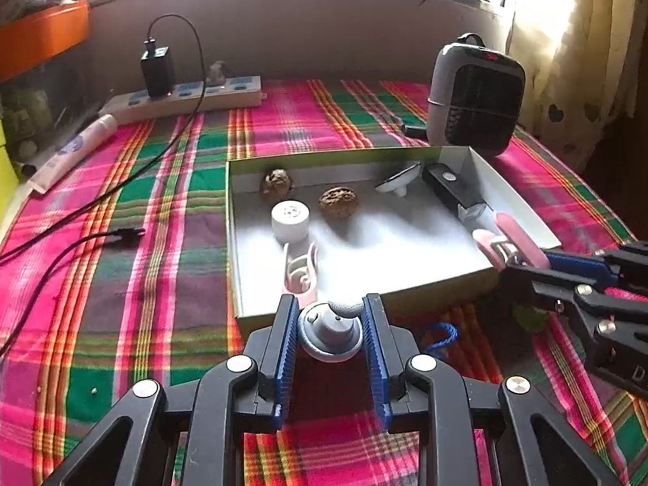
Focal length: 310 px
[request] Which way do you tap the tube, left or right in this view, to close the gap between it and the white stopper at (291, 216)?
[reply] right
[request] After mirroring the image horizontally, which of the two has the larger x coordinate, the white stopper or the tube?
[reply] the tube
